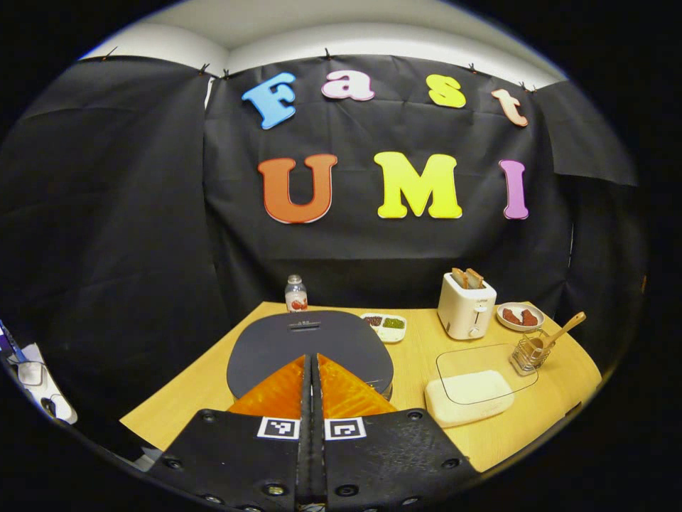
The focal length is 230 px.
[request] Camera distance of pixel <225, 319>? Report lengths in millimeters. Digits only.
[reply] 886
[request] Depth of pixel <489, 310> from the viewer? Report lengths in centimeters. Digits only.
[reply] 49.7
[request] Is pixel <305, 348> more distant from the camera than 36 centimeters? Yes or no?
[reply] no
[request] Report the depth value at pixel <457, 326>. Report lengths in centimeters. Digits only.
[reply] 53.3
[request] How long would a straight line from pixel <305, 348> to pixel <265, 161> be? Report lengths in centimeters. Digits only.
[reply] 81.4
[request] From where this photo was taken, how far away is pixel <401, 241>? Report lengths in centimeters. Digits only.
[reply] 83.7
